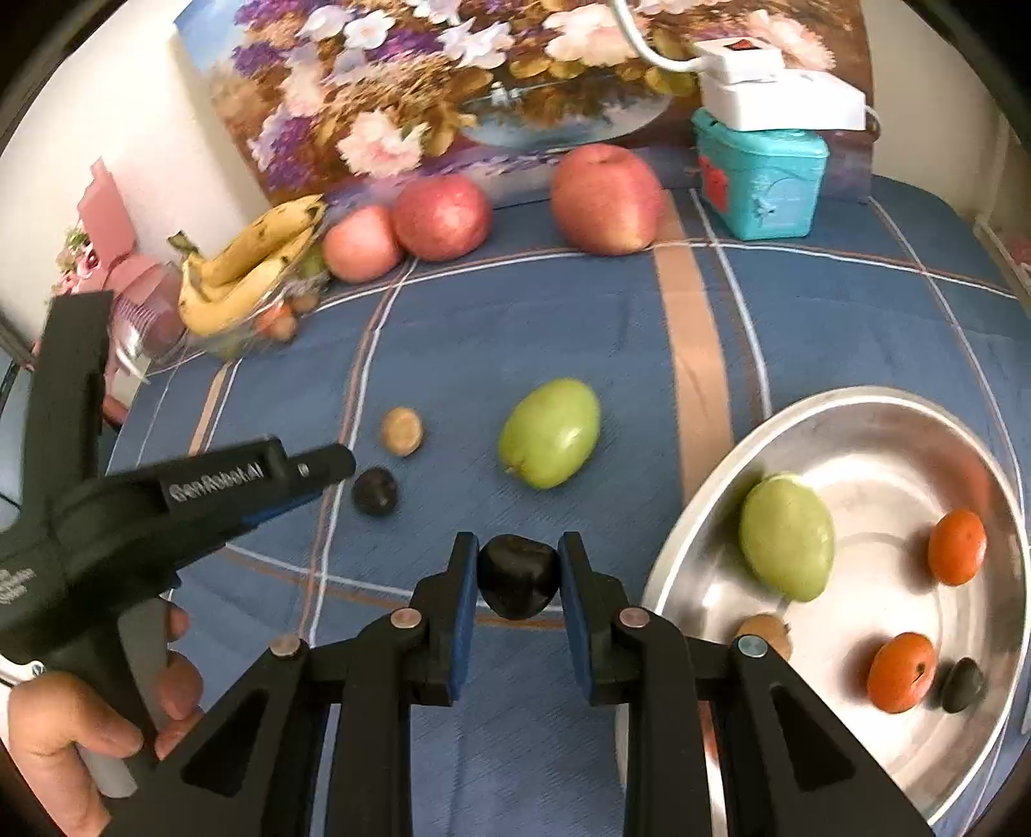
Query: How far should the jaws open to grab the green fruit at (549, 437), in inches? Leave out the unit.
Result: 1.4
Query: Estimate how far the green fruit at (549, 437) lies from the dark fruit at (517, 570) in the physical scene. Report lengths in inches. Leave out the unit.
Result: 2.6
